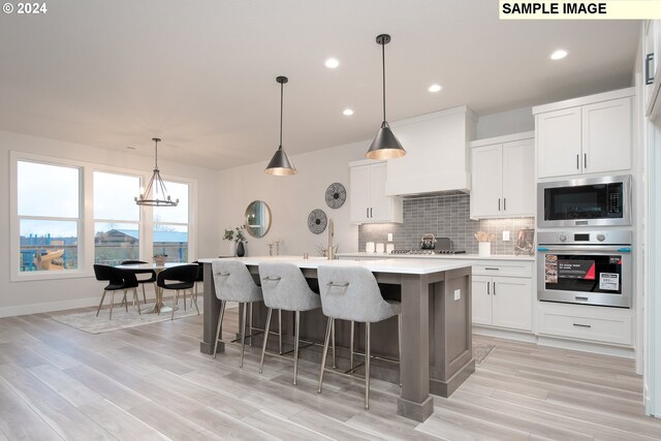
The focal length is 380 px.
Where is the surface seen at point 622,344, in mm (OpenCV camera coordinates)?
(2643, 1123, 3434)

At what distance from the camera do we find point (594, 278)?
354 centimetres

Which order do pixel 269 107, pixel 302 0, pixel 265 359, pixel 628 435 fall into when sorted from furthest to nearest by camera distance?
pixel 269 107
pixel 265 359
pixel 302 0
pixel 628 435

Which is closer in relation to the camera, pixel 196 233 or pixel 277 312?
pixel 277 312

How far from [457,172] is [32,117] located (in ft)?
17.8

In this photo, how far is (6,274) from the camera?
5.49 metres

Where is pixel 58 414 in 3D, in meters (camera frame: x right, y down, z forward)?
(-1.71, 1.22, 2.38)

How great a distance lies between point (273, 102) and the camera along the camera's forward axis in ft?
14.5

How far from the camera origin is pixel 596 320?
3.56 metres

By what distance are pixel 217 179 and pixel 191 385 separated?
617 cm

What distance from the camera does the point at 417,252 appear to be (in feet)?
16.8

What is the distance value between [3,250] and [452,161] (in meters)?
6.39

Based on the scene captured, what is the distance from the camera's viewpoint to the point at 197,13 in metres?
2.70

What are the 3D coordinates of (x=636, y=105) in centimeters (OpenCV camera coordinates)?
(273, -102, 338)

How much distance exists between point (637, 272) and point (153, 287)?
7281 mm

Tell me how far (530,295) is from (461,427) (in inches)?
89.5

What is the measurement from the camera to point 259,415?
92.4 inches

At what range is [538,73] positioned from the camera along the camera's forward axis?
3672 millimetres

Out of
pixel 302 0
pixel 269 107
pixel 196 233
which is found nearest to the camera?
pixel 302 0

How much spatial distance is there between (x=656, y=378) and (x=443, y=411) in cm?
128

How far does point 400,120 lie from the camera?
505 centimetres

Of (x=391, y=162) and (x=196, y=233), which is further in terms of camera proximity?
(x=196, y=233)

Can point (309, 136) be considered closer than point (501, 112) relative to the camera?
No
